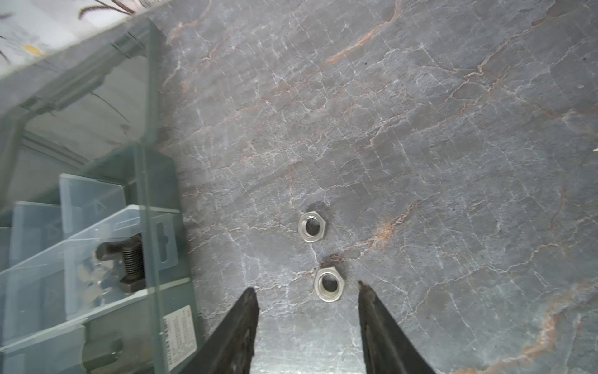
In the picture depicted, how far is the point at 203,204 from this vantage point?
0.736 ft

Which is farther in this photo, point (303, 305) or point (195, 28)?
point (195, 28)

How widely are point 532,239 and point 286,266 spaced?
18.5 cm

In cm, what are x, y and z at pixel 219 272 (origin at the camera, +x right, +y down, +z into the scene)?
(-8.5, 8.4, 20.4)

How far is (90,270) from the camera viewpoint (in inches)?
7.50

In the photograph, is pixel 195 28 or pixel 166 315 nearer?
pixel 166 315

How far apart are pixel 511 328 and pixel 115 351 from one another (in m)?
0.347

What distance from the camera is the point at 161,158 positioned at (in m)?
0.222

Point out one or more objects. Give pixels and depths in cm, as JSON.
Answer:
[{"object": "silver hex nut", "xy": [328, 284], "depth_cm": 17.7}]

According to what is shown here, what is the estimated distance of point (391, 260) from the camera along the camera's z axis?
168 mm

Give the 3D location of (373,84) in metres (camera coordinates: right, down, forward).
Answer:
(0.063, -0.085, 0.202)

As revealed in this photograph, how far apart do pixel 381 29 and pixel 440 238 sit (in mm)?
192

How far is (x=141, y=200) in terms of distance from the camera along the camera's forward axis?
0.601ft

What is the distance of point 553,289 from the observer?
141 mm

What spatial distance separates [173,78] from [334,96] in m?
0.217

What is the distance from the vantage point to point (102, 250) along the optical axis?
0.192m

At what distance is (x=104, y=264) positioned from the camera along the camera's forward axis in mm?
202

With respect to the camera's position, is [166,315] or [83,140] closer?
[166,315]
